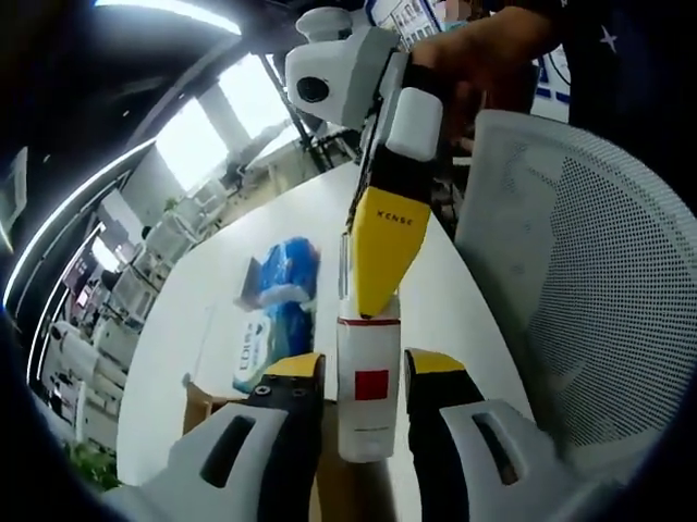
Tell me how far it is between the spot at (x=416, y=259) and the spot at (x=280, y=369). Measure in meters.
0.303 m
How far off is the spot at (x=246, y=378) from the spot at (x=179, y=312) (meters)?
0.543 m
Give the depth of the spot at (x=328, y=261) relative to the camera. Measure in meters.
0.441 m
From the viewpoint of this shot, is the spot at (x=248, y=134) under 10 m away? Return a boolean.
true
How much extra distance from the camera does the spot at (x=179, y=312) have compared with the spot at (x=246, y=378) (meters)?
0.321 m
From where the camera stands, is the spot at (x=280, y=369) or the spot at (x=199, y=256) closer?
the spot at (x=280, y=369)
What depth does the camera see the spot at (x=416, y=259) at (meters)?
0.358 m
